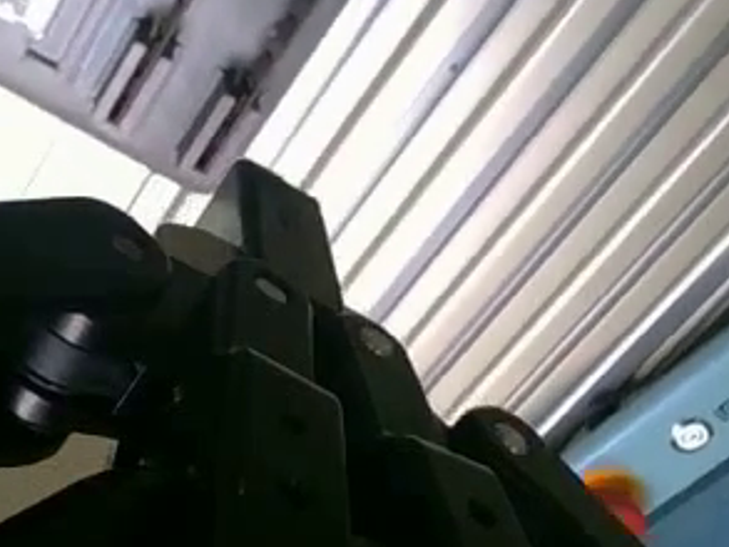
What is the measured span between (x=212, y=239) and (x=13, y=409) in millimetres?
43

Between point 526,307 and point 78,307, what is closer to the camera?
point 78,307

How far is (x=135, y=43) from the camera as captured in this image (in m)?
0.329

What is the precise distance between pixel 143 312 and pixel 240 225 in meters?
0.039

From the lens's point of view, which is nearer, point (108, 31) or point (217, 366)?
point (217, 366)

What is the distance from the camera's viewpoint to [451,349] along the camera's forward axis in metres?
0.440

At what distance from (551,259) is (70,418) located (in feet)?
1.103

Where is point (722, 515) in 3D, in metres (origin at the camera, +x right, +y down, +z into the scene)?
(0.157, 0.108, 0.463)

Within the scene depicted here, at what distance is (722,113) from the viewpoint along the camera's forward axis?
39.9 centimetres

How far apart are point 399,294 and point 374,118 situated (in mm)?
81

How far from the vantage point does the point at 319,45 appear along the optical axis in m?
0.357

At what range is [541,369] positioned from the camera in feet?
1.478

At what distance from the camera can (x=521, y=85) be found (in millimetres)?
382

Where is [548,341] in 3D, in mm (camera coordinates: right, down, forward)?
(78, 30, 443)

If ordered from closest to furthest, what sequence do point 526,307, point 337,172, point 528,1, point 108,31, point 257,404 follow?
point 257,404 → point 108,31 → point 528,1 → point 337,172 → point 526,307

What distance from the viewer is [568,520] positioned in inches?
4.29

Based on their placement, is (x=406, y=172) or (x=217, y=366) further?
(x=406, y=172)

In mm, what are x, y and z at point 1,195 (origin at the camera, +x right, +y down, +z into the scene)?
(-145, -31, 378)

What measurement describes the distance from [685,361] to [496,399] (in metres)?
0.080

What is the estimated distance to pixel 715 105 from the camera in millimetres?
396

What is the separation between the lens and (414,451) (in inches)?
3.97

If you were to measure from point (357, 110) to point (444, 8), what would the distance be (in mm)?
49

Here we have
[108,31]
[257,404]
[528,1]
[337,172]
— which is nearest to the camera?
[257,404]
